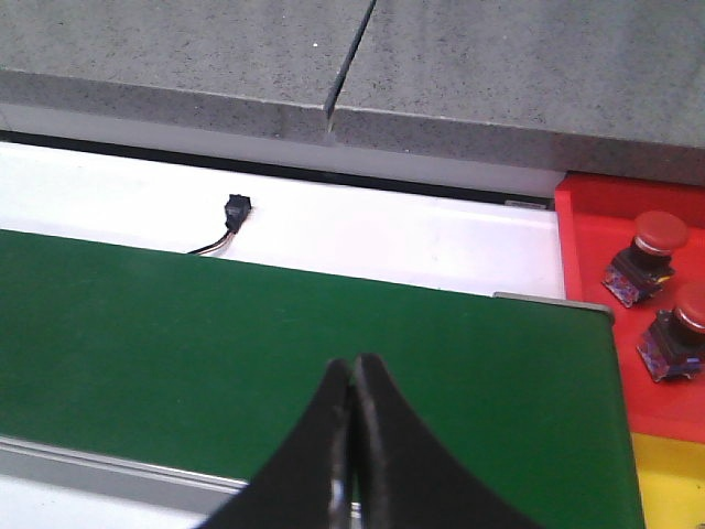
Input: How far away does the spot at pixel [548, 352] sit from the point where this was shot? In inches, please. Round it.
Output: roughly 13 inches
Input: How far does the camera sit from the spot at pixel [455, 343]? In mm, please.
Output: roughly 345 millimeters
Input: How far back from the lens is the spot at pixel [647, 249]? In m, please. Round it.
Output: roughly 0.41 meters
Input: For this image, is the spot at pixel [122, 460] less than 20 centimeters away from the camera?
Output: nope
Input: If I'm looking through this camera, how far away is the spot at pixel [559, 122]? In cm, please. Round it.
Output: roughly 47 centimeters
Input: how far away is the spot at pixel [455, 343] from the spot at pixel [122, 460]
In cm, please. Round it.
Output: roughly 20 centimeters
